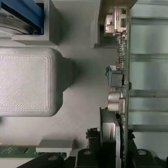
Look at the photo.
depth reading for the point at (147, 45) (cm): 22
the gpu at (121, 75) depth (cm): 13
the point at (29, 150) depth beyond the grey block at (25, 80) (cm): 13
